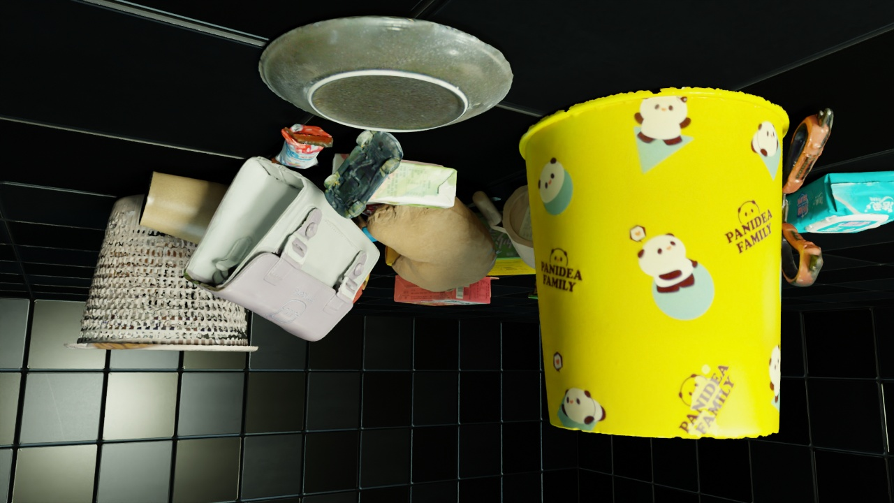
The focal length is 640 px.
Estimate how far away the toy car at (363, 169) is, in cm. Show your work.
Edge pixels: (391, 133), (333, 208)
Actual size ≈ 8.5 cm
Size in pixels = √((391 − 333)² + (208 − 133)²) = 95 px
Distance from the camera = focal length × actual size / size in pixels = 640 × 8.5 / 95 = 57.3 cm
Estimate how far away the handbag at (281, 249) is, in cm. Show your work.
Edge pixels: (217, 207), (364, 286)
Actual size ≈ 18.2 cm
Size in pixels = √((364 − 217)² + (286 − 207)²) = 167 px
Distance from the camera = focal length × actual size / size in pixels = 640 × 18.2 / 167 = 69.7 cm
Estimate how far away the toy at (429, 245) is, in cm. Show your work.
Edge pixels: (368, 230), (489, 230)
Actual size ≈ 15.1 cm
Size in pixels = 489 − 368 = 121 px
Distance from the camera = focal length × actual size / size in pixels = 640 × 15.1 / 121 = 79.9 cm
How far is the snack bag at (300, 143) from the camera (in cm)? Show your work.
Edge pixels: (282, 146), (331, 146)
Actual size ≈ 4.5 cm
Size in pixels = 331 − 282 = 49 px
Distance from the camera = focal length × actual size / size in pixels = 640 × 4.5 / 49 = 58.8 cm
